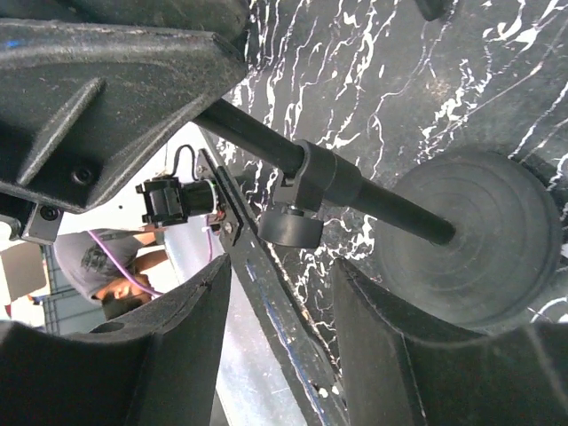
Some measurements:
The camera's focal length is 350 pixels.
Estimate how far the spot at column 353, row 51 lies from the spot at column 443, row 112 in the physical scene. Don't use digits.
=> eleven centimetres
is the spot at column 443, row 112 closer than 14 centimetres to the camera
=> no
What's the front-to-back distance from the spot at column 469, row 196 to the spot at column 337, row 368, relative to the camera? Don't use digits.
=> twenty-two centimetres
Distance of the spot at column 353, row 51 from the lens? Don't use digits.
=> thirty-one centimetres
